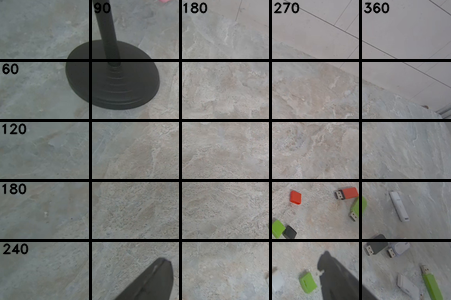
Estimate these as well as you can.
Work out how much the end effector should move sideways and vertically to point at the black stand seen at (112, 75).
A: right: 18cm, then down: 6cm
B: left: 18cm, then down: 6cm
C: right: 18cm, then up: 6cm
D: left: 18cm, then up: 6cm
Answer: D
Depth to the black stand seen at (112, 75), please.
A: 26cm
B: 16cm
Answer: A
